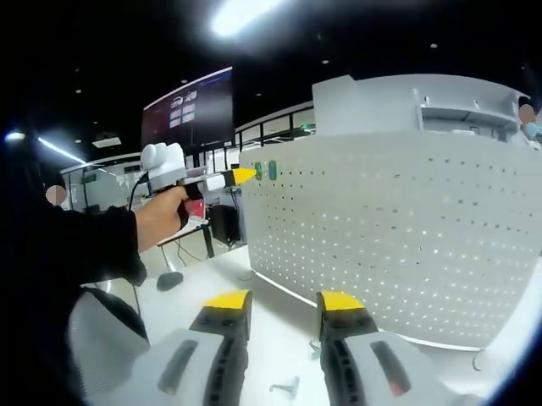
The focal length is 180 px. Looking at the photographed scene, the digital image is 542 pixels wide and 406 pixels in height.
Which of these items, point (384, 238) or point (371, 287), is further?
point (371, 287)

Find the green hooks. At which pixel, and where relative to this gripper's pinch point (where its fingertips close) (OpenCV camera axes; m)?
[272,170], offset (-0.031, -0.138, 0.266)

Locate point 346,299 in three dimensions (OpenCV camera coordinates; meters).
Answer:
(0.039, 0.055, 0.091)

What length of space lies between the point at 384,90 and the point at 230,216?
316.2 centimetres

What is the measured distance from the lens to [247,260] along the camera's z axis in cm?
62.6

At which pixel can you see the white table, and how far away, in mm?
(271,321), 341 mm

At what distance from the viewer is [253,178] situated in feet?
1.47

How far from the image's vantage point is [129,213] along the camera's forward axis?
0.20 metres

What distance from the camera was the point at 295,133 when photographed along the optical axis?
4032 millimetres

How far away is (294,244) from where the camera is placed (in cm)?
39.4

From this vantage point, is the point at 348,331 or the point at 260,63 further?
the point at 260,63

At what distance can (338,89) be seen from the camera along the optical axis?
241.5cm

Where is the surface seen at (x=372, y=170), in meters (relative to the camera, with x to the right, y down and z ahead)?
(0.137, -0.056, 0.241)

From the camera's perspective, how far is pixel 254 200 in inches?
18.23

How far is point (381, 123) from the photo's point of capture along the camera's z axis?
7.146ft

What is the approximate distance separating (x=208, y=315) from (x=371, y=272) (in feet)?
0.92

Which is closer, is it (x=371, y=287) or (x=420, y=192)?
(x=420, y=192)

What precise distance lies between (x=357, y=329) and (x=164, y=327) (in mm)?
441

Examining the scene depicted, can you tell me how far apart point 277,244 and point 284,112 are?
4173 mm
